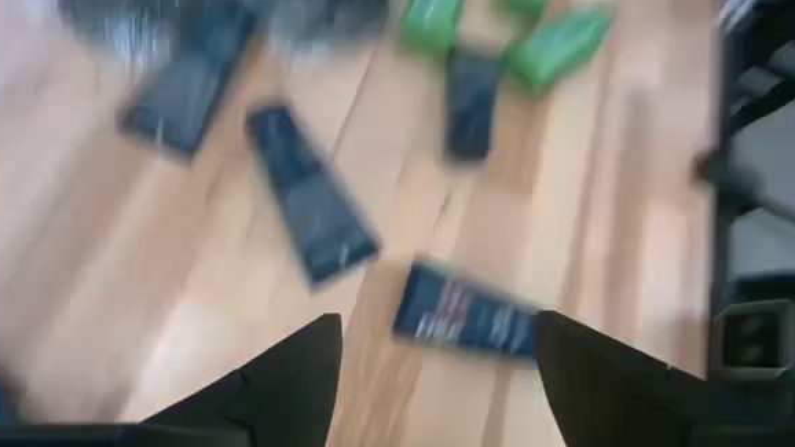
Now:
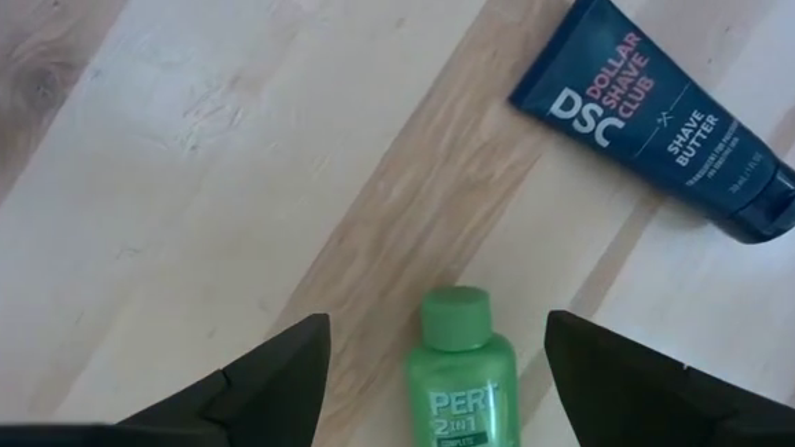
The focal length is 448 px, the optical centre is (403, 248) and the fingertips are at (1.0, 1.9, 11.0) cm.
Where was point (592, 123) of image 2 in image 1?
[446, 327]
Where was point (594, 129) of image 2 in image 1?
[449, 330]
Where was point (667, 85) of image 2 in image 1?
[479, 296]
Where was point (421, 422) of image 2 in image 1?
out of view
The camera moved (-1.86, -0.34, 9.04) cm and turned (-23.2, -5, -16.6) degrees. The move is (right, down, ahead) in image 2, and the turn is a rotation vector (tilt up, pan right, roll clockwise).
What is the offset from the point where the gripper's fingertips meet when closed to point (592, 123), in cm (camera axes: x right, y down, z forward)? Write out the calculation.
Same point in image 1: (446, 327)
Lens distortion: small
With the camera's turn undone = (446, 327) rotated by (23.2, 5, 16.6) degrees = (488, 160)
Disparity in x = 488 − 592 = -104 px
Pixels from centre = 488 − 403 = 85 px
Depth = (focal length × move right − pixels from centre × move ahead) / disparity = (448 × (-1.86) − 85 × 9.04) / (-104) = (-833.28 − 768.4) / (-104) = -1601.68 / (-104) = 15.4 cm
Right of the camera = (x − centre x) × depth / focal length = (592 − 403) × 15.4 / 448 = 6.5 cm
Down from the camera = (y − centre y) × depth / focal length = (123 − 248) × 15.4 / 448 = -4.3 cm
From the fingertips = (right, down, depth) − fingertips = (6.5, -4.3, 15.4) − (1.0, 1.9, 11.0) = (5.5, -6.2, 4.4) cm
Would the fingertips close on that exact spot? no
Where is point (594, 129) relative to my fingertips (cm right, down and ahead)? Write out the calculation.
Same point in image 1: (449, 330)
Lens distortion: small
With the camera's turn undone = (449, 330) rotated by (23.2, 5, 16.6) degrees = (490, 164)
Disparity in x = 490 − 594 = -104 px
Pixels from centre = 490 − 403 = 87 px
Depth = (focal length × move right − pixels from centre × move ahead) / disparity = (448 × (-1.86) − 87 × 9.04) / (-104) = (-833.28 − 786.48) / (-104) = -1619.76 / (-104) = 15.6 cm
Right of the camera = (x − centre x) × depth / focal length = (594 − 403) × 15.6 / 448 = 6.7 cm
Down from the camera = (y − centre y) × depth / focal length = (129 − 248) × 15.6 / 448 = -4.1 cm
From the fingertips = (right, down, depth) − fingertips = (6.7, -4.1, 15.6) − (1.0, 1.9, 11.0) = (5.7, -6.0, 4.6) cm
Would the fingertips close on that exact spot? no
